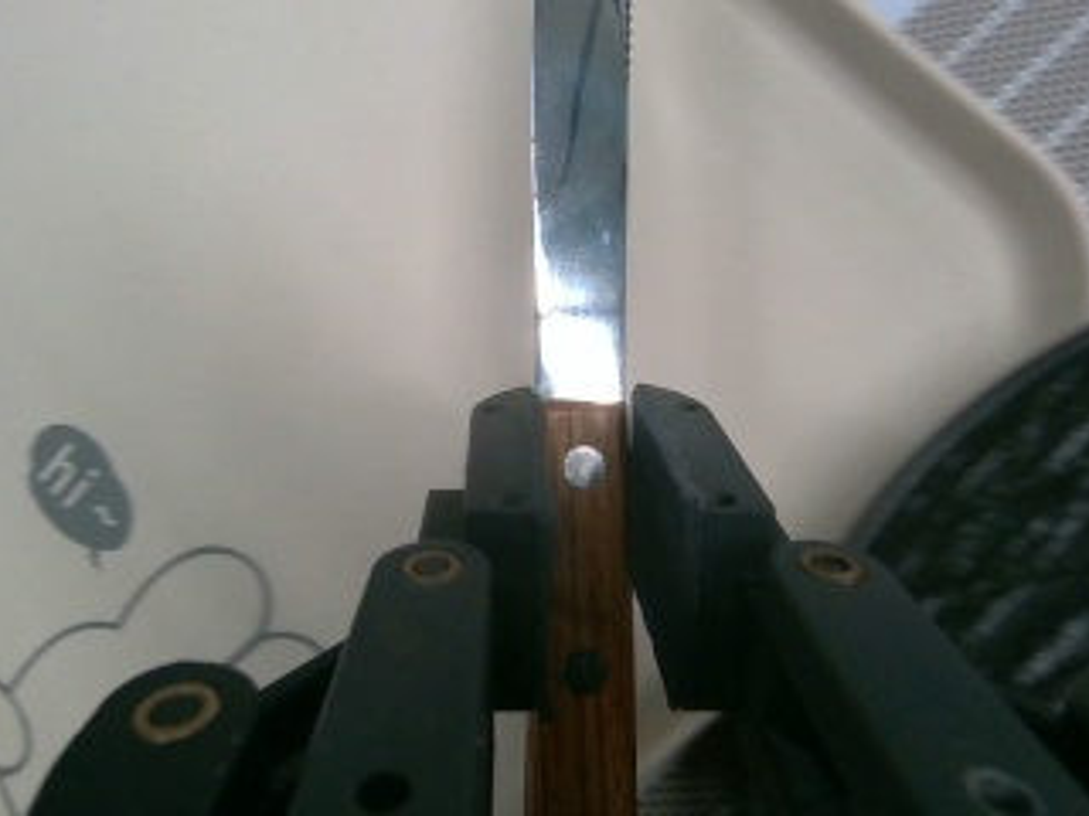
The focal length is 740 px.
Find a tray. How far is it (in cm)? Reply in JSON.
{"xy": [165, 246], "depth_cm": 16.4}
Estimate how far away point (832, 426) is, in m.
0.139
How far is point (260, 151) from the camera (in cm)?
16.4
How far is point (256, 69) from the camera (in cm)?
16.7
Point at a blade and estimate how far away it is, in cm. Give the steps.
Position in the image: (580, 42)
Endpoints: (534, 200), (623, 200)
Size in pixels = 623 - 534 = 89 px
Actual size: about 1.1 cm
Distance from the camera = focal length * actual size / size in pixels = 740 * 1.1 / 89 = 9.1 cm
